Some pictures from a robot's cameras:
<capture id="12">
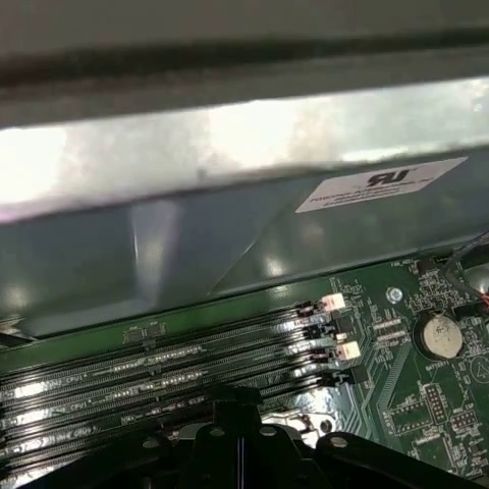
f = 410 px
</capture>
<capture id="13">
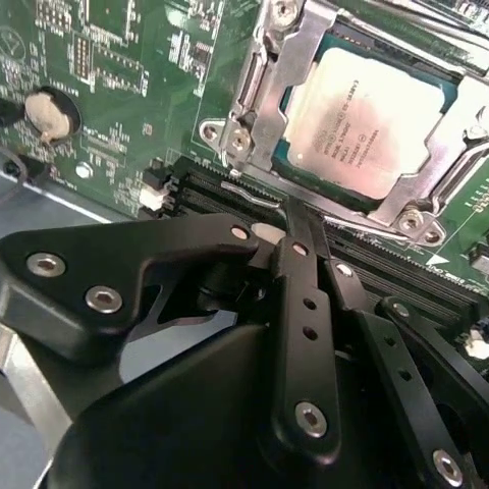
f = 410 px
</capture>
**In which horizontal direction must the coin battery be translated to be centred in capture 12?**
Left.

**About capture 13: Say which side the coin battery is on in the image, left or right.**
Left.

